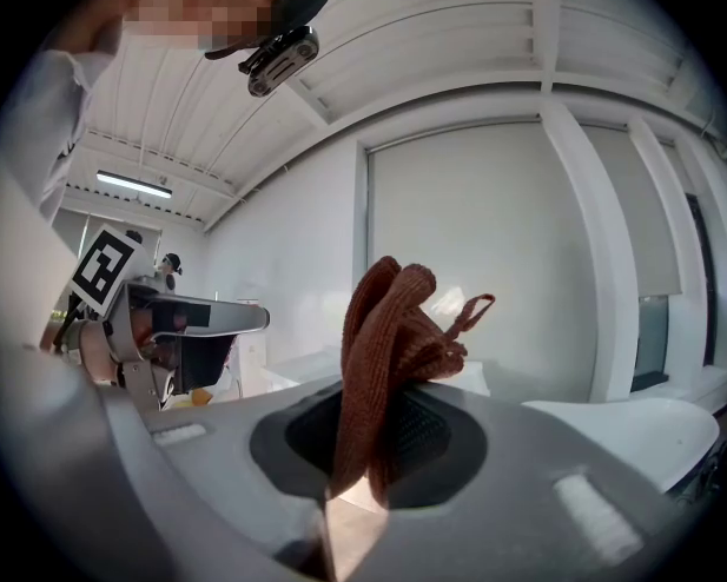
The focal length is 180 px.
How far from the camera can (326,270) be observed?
1.327m

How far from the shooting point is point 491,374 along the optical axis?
85.1 centimetres

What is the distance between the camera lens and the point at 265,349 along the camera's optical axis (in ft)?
5.157

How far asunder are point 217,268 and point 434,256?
345.8 centimetres

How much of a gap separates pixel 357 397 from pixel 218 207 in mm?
4073

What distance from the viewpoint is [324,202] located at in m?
1.433

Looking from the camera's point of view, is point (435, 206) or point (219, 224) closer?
point (435, 206)

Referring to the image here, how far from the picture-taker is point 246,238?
7.015 feet

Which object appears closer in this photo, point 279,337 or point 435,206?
point 435,206

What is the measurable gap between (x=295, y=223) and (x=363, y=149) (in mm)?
977

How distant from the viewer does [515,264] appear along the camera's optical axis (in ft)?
2.802

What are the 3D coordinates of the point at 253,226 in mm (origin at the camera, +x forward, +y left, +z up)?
(2073, 1451, 845)

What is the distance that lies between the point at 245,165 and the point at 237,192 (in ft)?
1.692

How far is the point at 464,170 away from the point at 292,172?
5.927 ft

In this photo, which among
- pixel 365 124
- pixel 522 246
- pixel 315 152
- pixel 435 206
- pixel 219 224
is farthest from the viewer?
pixel 219 224

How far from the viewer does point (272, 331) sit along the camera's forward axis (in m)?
1.595

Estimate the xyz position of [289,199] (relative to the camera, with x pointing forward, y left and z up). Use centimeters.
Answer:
(172.1, 80.3, 98.3)

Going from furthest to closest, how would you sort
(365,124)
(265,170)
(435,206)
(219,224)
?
(219,224) > (265,170) > (365,124) > (435,206)

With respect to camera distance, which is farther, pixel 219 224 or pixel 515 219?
pixel 219 224

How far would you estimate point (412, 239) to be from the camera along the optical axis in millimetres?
1190

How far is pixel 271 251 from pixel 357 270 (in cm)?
108.0

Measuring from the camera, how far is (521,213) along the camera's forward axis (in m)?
0.843

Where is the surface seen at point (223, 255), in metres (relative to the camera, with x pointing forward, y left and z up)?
(2.582, 2.410, 0.610)
